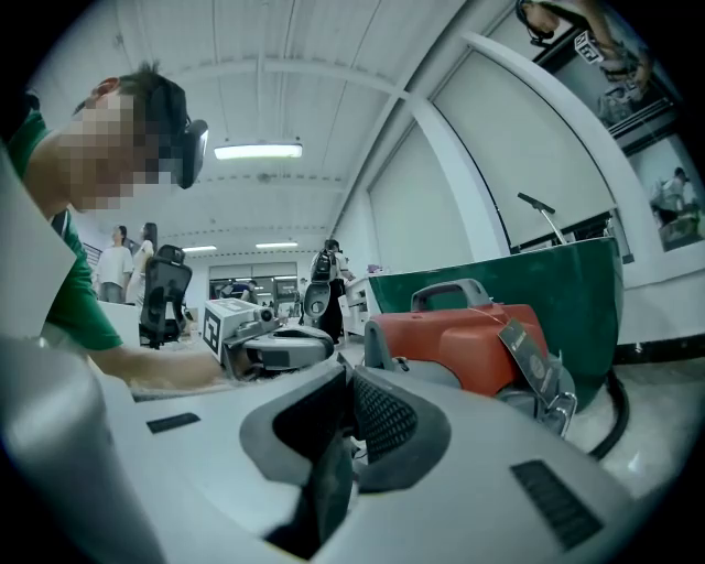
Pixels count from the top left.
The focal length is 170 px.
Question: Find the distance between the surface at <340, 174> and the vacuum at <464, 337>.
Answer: 336 cm

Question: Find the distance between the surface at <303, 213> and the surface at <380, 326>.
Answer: 426 cm

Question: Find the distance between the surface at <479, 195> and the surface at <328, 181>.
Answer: 269 cm

